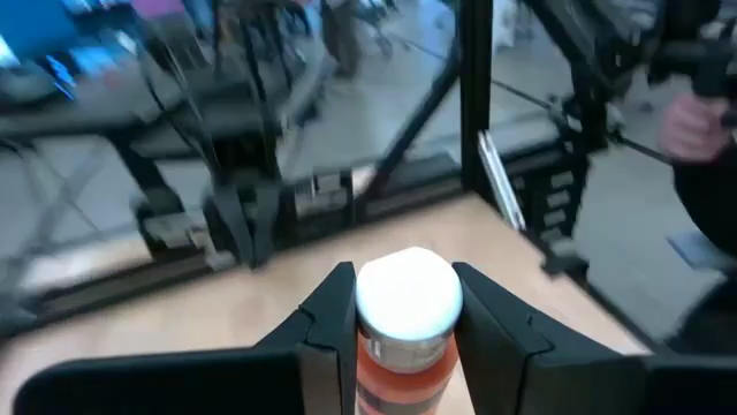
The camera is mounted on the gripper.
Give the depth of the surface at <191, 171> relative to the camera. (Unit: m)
0.922 m

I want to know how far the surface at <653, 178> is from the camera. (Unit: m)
1.938 m

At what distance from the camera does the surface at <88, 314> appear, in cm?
53.2 cm

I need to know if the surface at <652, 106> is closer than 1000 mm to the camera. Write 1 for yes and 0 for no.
0

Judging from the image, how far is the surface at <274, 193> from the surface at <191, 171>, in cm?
69.9 cm

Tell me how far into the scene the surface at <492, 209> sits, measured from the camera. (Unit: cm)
59.8 cm

